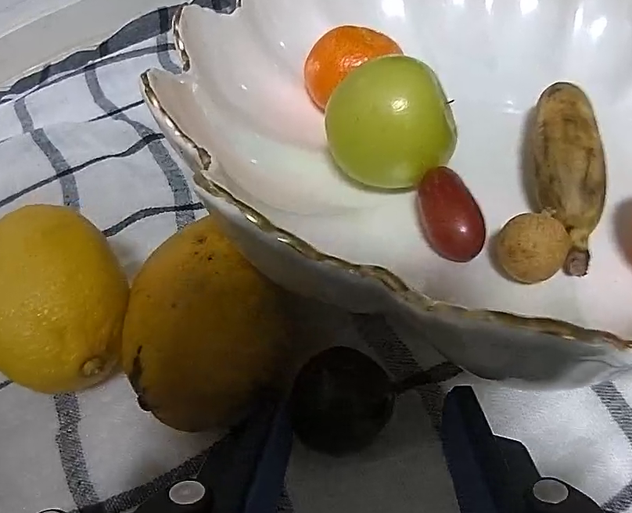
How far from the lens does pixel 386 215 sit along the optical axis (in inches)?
6.74

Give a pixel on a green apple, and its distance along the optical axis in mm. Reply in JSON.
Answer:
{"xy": [389, 123], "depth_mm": 153}

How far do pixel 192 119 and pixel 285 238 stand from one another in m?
0.07

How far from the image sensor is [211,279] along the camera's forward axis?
12.1cm

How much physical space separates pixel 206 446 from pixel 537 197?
0.14 m

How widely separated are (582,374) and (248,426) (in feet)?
0.22

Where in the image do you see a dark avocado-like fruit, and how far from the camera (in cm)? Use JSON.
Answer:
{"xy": [344, 399], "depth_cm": 11.2}

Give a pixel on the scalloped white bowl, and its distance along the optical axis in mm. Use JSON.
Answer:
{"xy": [593, 1], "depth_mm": 224}

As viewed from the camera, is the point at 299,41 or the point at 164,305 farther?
the point at 299,41

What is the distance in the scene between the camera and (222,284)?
0.397 ft

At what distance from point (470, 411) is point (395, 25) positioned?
0.22m

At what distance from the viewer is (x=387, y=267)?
0.15 m

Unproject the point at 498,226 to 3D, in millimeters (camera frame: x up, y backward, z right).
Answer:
(11, -164, 65)

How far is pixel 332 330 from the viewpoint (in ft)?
0.49

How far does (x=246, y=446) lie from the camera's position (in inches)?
3.49

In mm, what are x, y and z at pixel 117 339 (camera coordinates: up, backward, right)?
(-22, -124, -55)

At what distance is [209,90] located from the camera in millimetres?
165

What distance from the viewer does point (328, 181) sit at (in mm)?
183

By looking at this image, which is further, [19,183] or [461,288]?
[19,183]

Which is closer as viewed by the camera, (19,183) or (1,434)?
(1,434)
